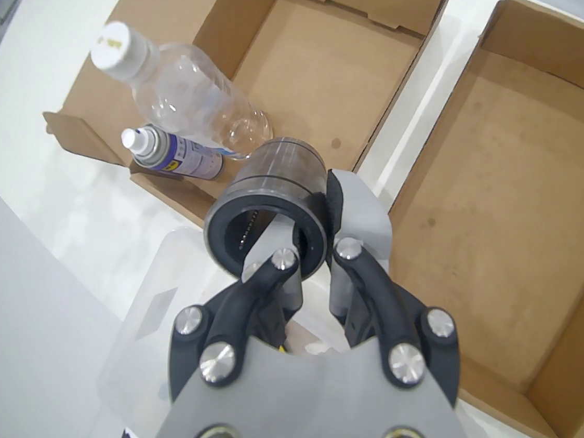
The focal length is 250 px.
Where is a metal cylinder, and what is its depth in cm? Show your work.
Position in the image: (277, 180)
Edge pixels: (212, 206), (328, 209)
Span in pixels = sqrt((328 - 212)**2 + (209 - 206)**2) = 116 px
True span ~ 4.9 cm
Depth = focal length * true span / span in pixels = 250 * 4.9 / 116 = 10.6 cm
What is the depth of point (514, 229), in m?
0.241
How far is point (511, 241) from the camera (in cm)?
24.1
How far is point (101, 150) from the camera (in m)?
0.271
